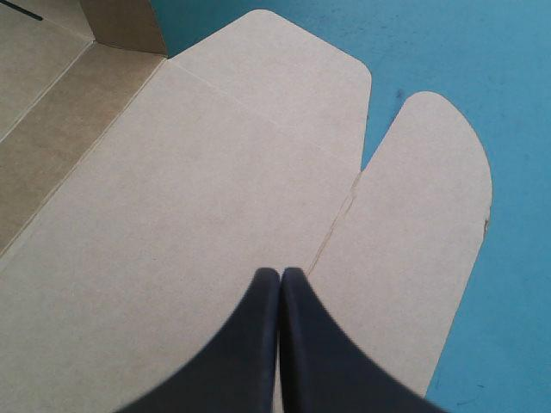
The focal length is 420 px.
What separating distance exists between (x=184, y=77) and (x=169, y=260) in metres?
0.163

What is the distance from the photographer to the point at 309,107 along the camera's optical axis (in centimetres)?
36.0

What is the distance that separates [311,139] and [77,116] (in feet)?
0.638

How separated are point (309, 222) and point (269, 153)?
0.066m

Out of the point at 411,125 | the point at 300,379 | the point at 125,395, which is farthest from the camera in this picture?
the point at 411,125

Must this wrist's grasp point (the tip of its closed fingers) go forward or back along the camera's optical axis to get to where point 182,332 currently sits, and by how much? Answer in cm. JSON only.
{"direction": "forward", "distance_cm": 16.4}

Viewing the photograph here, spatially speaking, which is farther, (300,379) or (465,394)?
(465,394)

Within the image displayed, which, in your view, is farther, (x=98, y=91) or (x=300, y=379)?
(x=98, y=91)

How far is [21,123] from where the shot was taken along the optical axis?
1.150ft

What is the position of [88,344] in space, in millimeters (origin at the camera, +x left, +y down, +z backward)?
(122, 104, -282)

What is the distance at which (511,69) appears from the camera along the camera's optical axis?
0.378 m

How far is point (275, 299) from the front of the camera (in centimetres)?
9.8

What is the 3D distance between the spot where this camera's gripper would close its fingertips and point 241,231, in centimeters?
19.5

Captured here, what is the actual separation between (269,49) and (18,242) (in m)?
0.256

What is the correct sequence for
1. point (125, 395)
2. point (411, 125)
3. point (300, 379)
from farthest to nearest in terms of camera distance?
point (411, 125) > point (125, 395) > point (300, 379)

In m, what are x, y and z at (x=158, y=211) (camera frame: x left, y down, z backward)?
(0.087, 0.019, -0.321)

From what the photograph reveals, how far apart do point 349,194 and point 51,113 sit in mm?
254

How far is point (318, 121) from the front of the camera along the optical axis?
0.355 metres

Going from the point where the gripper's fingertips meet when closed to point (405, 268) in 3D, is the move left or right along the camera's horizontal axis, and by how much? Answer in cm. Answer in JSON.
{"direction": "right", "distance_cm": 9.2}

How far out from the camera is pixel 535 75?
0.375 m

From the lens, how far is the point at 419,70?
37.6 cm

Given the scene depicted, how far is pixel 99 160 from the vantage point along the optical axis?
338 mm

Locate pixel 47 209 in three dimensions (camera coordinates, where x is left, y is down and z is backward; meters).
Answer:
(0.169, 0.017, -0.320)

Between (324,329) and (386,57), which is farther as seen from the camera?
(386,57)

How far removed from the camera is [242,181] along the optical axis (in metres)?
0.332

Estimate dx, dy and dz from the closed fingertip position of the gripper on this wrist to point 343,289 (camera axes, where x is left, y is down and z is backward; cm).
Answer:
(-4.7, 4.0, -17.6)

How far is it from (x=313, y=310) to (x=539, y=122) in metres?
0.345
